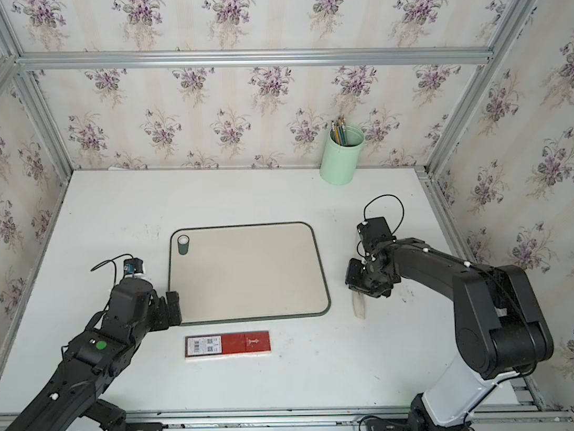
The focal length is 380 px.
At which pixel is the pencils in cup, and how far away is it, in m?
(338, 132), 1.109 m
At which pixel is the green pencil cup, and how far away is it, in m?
(339, 165), 1.144 m
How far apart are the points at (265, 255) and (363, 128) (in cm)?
50.5
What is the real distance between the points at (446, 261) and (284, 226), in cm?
52.2
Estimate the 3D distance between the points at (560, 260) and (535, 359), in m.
0.471
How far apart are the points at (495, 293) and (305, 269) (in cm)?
50.2
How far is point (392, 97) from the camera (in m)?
1.096
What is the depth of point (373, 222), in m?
0.807
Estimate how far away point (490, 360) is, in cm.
47.0
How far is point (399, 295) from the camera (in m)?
0.956
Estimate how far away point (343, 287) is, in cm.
96.1
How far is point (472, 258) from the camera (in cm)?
108.3
